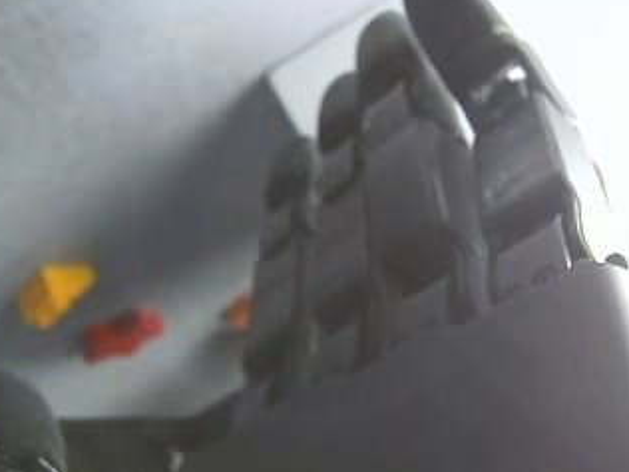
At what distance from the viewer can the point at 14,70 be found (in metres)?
0.230

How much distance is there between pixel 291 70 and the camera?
0.969 ft

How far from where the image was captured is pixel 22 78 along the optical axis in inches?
9.22

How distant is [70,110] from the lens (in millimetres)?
261

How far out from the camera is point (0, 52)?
221mm

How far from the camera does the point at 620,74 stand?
0.849ft

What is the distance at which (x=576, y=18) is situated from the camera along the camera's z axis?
0.887 ft

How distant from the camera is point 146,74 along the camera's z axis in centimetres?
26.4

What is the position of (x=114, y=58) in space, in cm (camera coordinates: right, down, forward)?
(-7.5, -6.6, 24.7)

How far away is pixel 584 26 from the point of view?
269 mm

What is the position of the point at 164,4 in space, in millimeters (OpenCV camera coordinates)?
(-54, -83, 237)
